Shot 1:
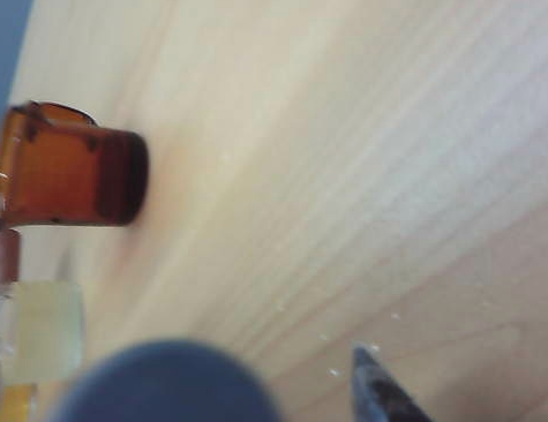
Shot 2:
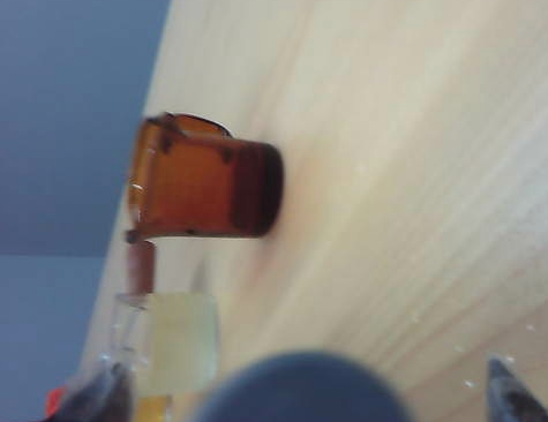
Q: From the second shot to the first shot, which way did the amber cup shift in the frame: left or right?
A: Left.
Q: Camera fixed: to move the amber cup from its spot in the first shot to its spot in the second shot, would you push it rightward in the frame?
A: Yes.
